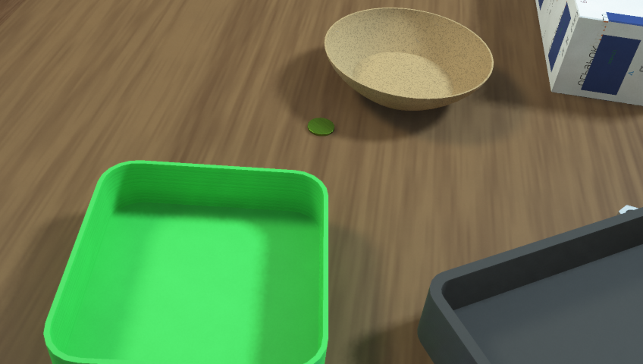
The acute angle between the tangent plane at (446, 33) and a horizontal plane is 54°.
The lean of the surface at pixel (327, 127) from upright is 90°.
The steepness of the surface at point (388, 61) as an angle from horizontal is 0°.
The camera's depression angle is 42°.
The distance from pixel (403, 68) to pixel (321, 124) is 10 centimeters.
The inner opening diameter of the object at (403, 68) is 12 centimeters.
